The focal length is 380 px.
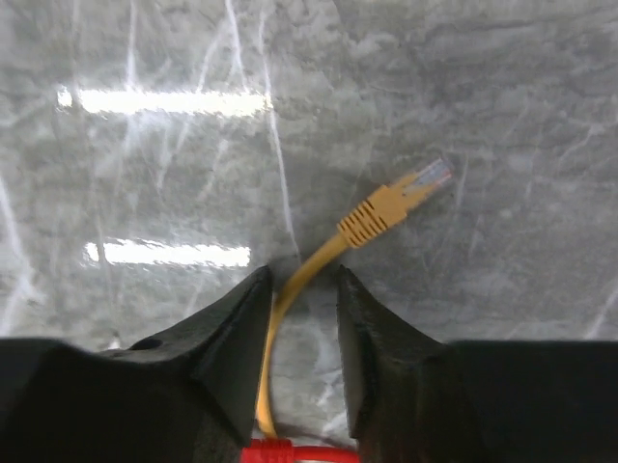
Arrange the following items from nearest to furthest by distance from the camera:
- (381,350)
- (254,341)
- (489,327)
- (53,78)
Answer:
(381,350), (254,341), (53,78), (489,327)

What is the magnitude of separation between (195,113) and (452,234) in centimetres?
10.4

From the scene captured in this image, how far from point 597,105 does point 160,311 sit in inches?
7.11

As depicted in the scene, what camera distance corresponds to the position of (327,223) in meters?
0.14

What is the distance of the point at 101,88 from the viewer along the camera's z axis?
0.13 meters

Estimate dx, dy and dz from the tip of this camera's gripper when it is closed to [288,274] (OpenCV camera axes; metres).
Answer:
(-0.006, -0.001, 0.002)

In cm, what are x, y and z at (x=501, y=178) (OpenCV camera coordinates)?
(6.7, -1.8, 13.8)

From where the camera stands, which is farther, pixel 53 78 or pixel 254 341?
pixel 53 78

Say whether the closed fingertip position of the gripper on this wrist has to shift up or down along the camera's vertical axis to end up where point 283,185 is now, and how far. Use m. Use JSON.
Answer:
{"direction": "up", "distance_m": 0.035}

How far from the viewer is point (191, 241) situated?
0.15 meters

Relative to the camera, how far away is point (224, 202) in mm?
142

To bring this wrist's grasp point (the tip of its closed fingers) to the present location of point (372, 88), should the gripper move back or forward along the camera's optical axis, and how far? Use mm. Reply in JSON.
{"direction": "back", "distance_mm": 21}

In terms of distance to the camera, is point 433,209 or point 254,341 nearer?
point 254,341

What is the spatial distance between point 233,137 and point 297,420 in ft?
0.42

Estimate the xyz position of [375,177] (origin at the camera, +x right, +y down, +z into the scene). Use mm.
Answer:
(21, -19, 138)

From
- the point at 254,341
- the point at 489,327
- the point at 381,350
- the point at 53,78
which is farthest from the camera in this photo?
the point at 489,327

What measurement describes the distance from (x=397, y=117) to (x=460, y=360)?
0.367 feet

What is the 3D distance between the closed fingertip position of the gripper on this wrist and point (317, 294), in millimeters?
11

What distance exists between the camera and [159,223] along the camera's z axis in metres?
0.14

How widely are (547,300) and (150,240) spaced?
0.16 meters

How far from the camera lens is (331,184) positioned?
0.457 ft

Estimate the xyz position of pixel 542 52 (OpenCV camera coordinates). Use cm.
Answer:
(7.5, -5.8, 12.4)

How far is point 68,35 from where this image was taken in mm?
125

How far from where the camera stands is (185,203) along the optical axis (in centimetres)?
14.3

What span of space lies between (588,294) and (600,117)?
0.07 metres

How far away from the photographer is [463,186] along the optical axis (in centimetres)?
13.9

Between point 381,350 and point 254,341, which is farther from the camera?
point 254,341
